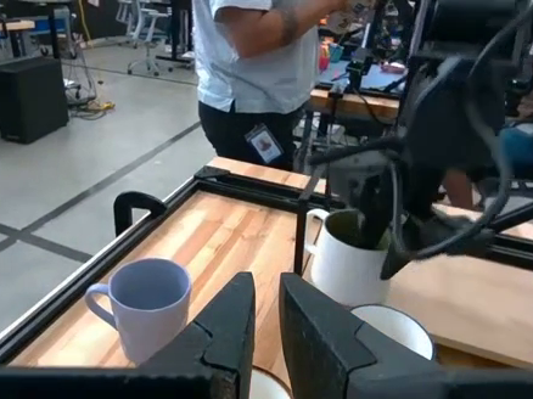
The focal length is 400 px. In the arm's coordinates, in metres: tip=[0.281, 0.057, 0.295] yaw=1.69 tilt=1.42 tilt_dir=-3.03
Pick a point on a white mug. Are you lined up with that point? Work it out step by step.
White mug: pixel (347, 265)
Spot straight below the gripper: below the image
Error right in the image ≈ 0.129 m
Error up in the image ≈ 0.287 m
Image right, in the arm's axes = (cos(yaw), sin(yaw)) = (cos(1.69), sin(1.69)) = (-0.119, 0.993)
Image up, in the arm's axes = (-sin(yaw), cos(yaw)) = (-0.993, -0.119)
Move = error right * image right + error up * image up = 0.129 * (-0.119, 0.993) + 0.287 * (-0.993, -0.119) = (-0.300, 0.094) m
New position = tip + move = (0.281, 0.057) + (-0.300, 0.094) = (-0.019, 0.151) m
Distance to move = sqrt((-0.300)^2 + 0.094^2) = 0.314 m
Lined up (within 0.02 m)? 0.314 >= 0.02, so no
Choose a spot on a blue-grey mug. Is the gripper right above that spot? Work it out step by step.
Blue-grey mug: pixel (147, 290)
Spot straight below the gripper: below the image
Error right in the image ≈ -0.101 m
Error up in the image ≈ 0.284 m
Image right, in the arm's axes = (cos(yaw), sin(yaw)) = (cos(1.69), sin(1.69)) = (-0.119, 0.993)
Image up, in the arm's axes = (-sin(yaw), cos(yaw)) = (-0.993, -0.119)
Move = error right * image right + error up * image up = -0.101 * (-0.119, 0.993) + 0.284 * (-0.993, -0.119) = (-0.270, -0.134) m
New position = tip + move = (0.281, 0.057) + (-0.270, -0.134) = (0.011, -0.077) m
Distance to move = sqrt((-0.270)^2 + (-0.134)^2) = 0.301 m
Lined up (within 0.02 m)? 0.301 >= 0.02, so no
